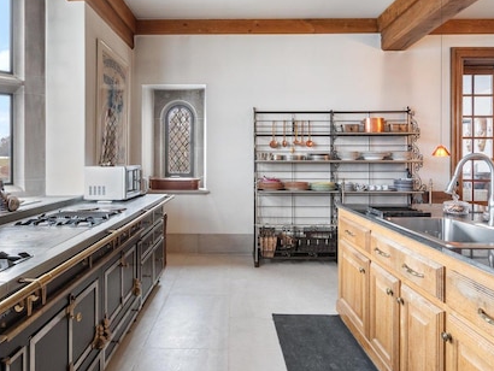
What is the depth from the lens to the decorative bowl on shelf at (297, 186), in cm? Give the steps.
Edges: (284, 185), (309, 185)
Real size across the view ≈ 29.8 cm
Apparent size = 309 - 284 = 25 px
Focal length ≈ 350 px
Depth = focal length · real size / apparent size = 350 · 29.8 / 25 = 417.2 cm
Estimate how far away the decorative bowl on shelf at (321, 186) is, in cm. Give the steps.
Edges: (309, 186), (336, 186)
Real size across the view ≈ 33.2 cm
Apparent size = 336 - 309 = 27 px
Depth = focal length · real size / apparent size = 350 · 33.2 / 27 = 430.4 cm
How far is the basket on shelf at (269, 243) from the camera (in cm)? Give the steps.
Edges: (268, 227), (268, 258)
Real size across the view ≈ 37.7 cm
Apparent size = 258 - 227 = 31 px
Depth = focal length · real size / apparent size = 350 · 37.7 / 31 = 425.6 cm
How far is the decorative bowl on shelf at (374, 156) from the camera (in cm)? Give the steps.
Edges: (361, 155), (390, 155)
Real size across the view ≈ 35.8 cm
Apparent size = 390 - 361 = 29 px
Depth = focal length · real size / apparent size = 350 · 35.8 / 29 = 432.1 cm
